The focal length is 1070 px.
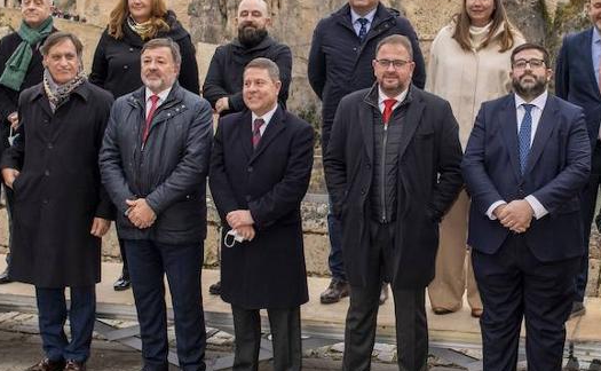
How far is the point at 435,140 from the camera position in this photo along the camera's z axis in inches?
221

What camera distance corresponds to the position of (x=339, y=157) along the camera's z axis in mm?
5786

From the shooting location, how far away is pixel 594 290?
796cm

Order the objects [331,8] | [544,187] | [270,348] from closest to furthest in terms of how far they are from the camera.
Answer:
[544,187], [270,348], [331,8]

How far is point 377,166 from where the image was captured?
18.5 ft

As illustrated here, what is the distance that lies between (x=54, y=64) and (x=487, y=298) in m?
2.87

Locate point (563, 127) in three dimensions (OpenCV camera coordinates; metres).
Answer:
(1.35, -0.29, 5.41)

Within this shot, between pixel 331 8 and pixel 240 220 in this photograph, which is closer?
pixel 240 220

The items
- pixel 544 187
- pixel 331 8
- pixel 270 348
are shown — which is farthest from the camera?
pixel 331 8

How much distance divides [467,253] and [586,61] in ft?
4.59

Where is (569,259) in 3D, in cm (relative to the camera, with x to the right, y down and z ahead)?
(136, 38, 539)

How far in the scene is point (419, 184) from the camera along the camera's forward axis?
5598 millimetres

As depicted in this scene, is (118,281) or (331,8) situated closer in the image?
(118,281)

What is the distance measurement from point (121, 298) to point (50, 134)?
1.13m

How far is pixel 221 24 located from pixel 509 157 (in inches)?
1920

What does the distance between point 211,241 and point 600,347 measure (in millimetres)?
4100

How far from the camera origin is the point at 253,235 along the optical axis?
5866 millimetres

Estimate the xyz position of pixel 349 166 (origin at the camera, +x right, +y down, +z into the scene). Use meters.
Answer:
(0.26, -0.10, 5.73)

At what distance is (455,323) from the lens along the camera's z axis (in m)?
6.19

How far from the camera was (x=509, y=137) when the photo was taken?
5.46 m

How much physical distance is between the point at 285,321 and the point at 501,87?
1.87 meters

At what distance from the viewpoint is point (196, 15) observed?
54484 millimetres
